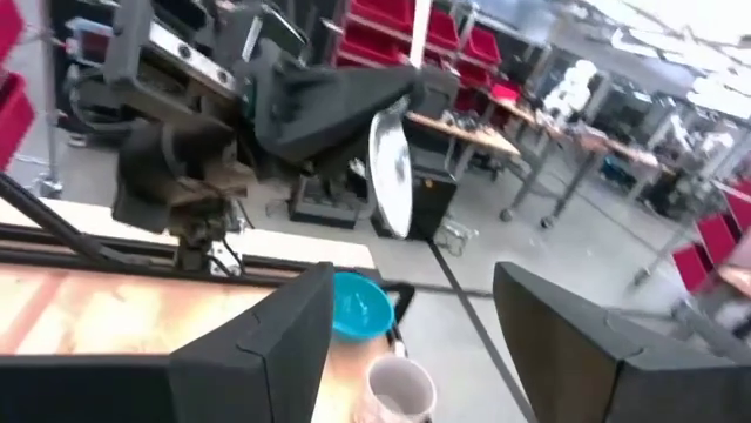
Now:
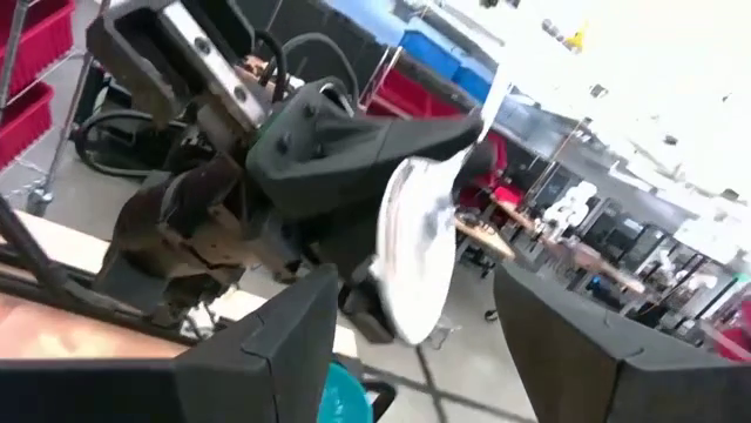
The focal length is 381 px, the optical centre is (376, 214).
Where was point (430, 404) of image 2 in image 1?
[457, 301]
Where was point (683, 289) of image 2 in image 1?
[698, 153]
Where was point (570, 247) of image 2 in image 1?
[577, 133]
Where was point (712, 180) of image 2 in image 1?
[725, 29]
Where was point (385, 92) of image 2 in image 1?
[359, 6]
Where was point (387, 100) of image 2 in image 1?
[363, 16]
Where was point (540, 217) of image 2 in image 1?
[541, 108]
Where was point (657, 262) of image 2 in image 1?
[670, 132]
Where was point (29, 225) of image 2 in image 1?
[50, 205]
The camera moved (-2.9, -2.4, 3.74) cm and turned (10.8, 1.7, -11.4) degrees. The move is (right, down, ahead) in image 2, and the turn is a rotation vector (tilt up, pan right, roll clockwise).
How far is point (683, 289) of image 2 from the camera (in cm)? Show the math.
Match in image 1: (698, 153)
Lens distortion: small
Without the rotation = (698, 153) rotated by (-10.8, -1.7, 11.4) degrees = (679, 288)
Disparity in x = 679 - 683 = -4 px, too small to triangulate
Estimated depth: about 416.4 cm
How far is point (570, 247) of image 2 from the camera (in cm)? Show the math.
Match in image 1: (577, 133)
Lens distortion: small
Without the rotation = (577, 133) rotated by (-10.8, -1.7, 11.4) degrees = (565, 245)
Disparity in x = 565 - 570 = -5 px, too small to triangulate
Estimated depth: about 346.9 cm
